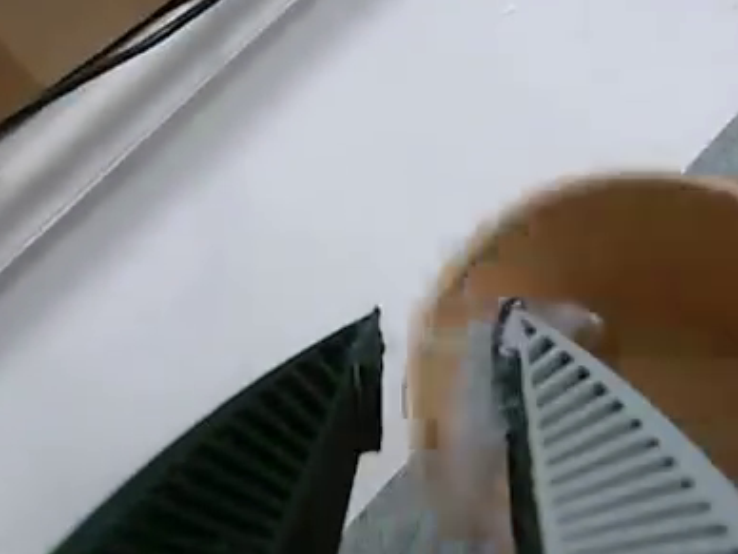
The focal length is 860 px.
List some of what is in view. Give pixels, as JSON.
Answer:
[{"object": "paper cup", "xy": [655, 358]}]

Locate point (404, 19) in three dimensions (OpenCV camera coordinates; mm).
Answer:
(15, -114, 372)

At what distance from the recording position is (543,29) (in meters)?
0.406

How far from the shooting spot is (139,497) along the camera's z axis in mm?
96

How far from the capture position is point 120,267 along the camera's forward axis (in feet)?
1.192

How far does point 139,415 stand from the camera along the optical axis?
1.295 ft

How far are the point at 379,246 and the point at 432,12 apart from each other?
0.113m

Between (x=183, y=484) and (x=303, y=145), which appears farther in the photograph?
(x=303, y=145)

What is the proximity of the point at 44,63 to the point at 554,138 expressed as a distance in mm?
247

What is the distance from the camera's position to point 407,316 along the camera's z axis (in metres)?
0.441

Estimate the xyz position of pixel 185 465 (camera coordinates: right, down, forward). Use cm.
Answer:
(-2.1, 2.1, 10.1)

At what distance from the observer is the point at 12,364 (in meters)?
0.361

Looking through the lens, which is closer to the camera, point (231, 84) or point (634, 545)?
point (634, 545)

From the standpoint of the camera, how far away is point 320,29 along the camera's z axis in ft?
1.172

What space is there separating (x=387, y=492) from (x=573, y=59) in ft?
0.801

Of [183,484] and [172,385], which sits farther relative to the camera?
[172,385]

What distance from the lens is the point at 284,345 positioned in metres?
0.414

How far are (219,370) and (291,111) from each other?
0.409 ft
